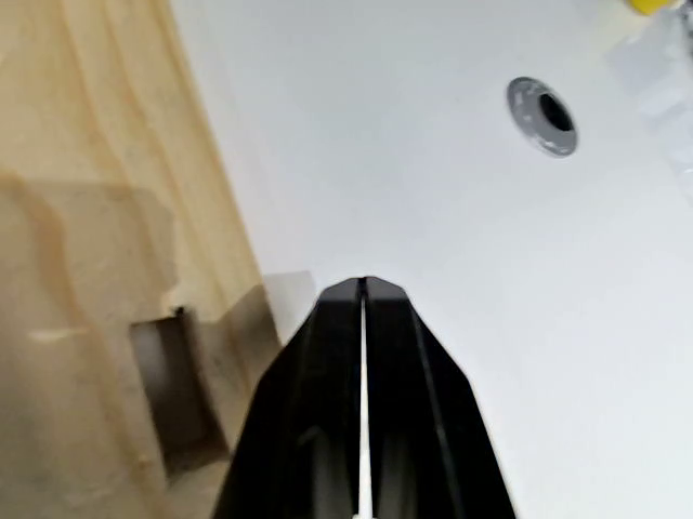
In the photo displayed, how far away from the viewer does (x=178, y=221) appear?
0.099 m

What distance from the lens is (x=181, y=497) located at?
8.4 cm

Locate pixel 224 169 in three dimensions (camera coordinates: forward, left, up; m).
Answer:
(0.108, 0.042, 0.035)

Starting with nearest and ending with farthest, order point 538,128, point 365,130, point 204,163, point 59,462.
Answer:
point 59,462 < point 204,163 < point 365,130 < point 538,128

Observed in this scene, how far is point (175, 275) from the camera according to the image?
9.4 centimetres

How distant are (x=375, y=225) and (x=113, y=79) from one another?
9.8 cm

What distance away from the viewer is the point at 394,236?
0.141m

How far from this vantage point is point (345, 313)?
7.9cm

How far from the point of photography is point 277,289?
11.3cm

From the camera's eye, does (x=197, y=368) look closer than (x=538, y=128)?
Yes

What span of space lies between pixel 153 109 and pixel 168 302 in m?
0.061

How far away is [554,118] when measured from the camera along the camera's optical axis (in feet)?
0.699

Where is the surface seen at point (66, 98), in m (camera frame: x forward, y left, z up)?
(0.090, 0.079, 0.049)

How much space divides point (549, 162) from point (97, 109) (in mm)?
223

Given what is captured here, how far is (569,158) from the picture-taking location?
0.693 ft

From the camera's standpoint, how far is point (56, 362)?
79 millimetres

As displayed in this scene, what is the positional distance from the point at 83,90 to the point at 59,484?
103 mm

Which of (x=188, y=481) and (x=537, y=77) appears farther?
(x=537, y=77)

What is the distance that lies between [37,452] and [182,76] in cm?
11.2

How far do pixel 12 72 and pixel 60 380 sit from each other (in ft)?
0.266

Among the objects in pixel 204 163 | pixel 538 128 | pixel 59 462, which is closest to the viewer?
pixel 59 462

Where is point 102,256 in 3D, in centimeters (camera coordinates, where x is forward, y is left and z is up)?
(8.7, 6.6, 0.5)

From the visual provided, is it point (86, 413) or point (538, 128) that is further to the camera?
point (538, 128)
